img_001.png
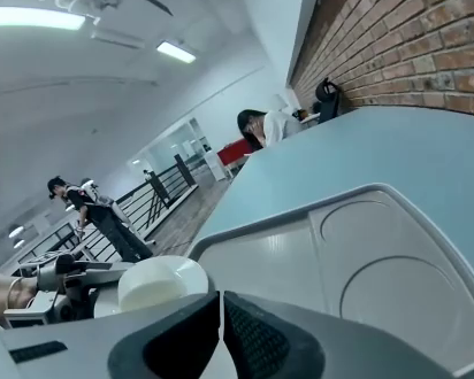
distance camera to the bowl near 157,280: 17.8 cm.
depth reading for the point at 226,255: 26.4 cm.
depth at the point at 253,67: 385.6 cm.
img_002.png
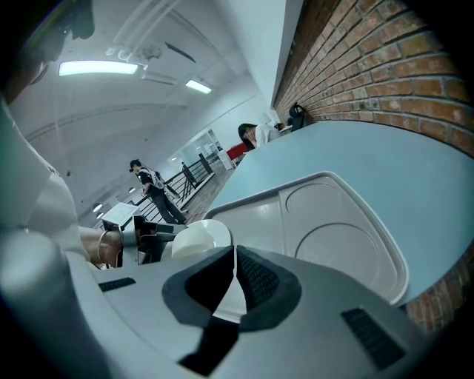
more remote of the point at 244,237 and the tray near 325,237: The point at 244,237.
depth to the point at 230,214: 27.8 cm.
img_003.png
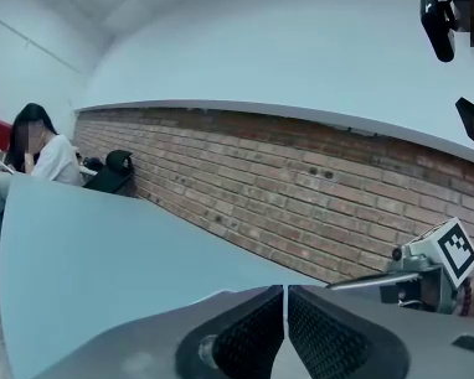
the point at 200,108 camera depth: 127.4 cm.
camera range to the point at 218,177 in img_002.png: 448.1 cm.
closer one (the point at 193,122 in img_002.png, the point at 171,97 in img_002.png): The point at 171,97 in img_002.png.
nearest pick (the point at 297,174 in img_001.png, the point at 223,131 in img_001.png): The point at 297,174 in img_001.png.
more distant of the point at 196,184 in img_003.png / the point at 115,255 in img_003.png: The point at 196,184 in img_003.png.
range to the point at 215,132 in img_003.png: 114.7 cm.
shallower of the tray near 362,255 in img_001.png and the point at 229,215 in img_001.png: The tray near 362,255 in img_001.png.
